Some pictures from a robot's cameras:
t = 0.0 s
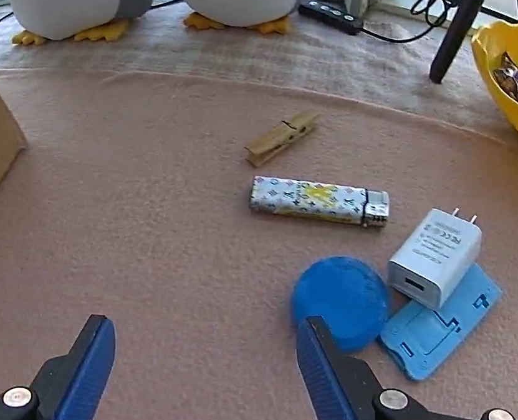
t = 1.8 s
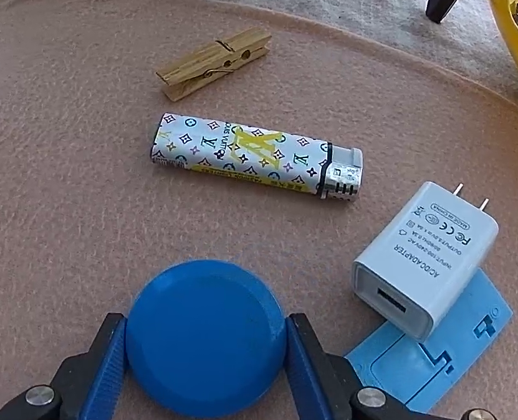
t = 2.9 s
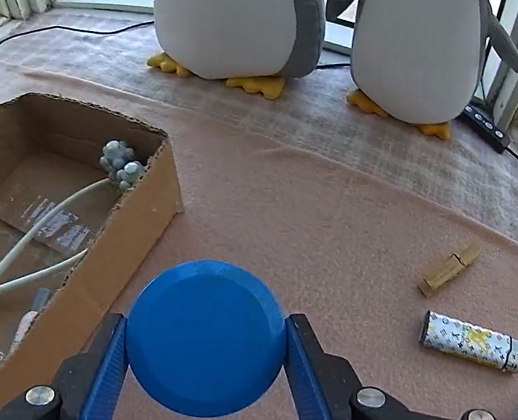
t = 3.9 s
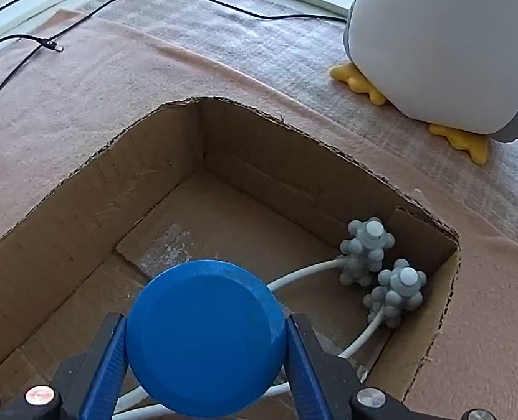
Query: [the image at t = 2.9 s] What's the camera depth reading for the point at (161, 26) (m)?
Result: Roughly 0.355 meters.
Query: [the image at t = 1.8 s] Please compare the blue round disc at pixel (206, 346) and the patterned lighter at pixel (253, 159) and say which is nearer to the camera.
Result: The blue round disc.
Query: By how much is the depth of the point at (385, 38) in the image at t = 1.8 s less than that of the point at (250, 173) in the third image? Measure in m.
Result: 0.089 meters.
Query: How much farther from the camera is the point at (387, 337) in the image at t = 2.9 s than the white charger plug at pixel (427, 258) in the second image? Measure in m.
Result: 0.105 meters.
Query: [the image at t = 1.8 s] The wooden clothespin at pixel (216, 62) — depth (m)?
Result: Roughly 0.164 meters.
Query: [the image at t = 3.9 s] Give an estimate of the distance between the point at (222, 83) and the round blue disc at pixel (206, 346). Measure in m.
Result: Roughly 0.253 meters.
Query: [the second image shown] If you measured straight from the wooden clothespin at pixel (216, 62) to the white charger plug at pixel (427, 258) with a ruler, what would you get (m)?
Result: Roughly 0.120 meters.
